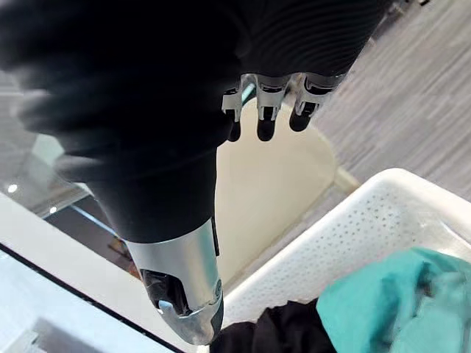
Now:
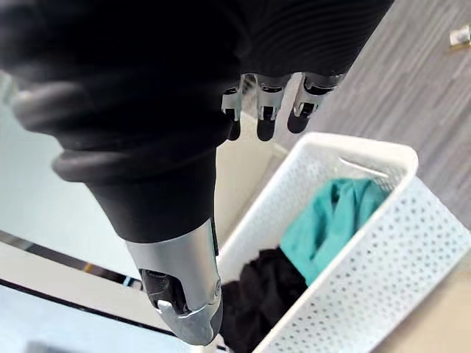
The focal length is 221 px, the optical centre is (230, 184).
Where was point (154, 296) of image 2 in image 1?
on the gripper
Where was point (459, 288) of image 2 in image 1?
out of view
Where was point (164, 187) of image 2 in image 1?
on the gripper
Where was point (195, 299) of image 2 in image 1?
on the gripper
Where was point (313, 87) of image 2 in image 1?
on the gripper
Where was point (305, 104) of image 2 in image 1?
on the gripper
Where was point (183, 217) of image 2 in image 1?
on the gripper
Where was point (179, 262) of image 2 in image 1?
on the gripper
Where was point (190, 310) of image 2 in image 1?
on the gripper
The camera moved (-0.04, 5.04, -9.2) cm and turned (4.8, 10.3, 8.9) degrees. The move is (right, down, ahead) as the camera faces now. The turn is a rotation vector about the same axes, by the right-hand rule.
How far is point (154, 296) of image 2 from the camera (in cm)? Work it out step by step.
In image 1: it moves with the camera, so can't triangulate
Depth by eye ≈ 6.8 cm
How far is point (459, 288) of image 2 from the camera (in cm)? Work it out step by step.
In image 1: out of view, so can't triangulate
Depth by eye ≈ 21.9 cm
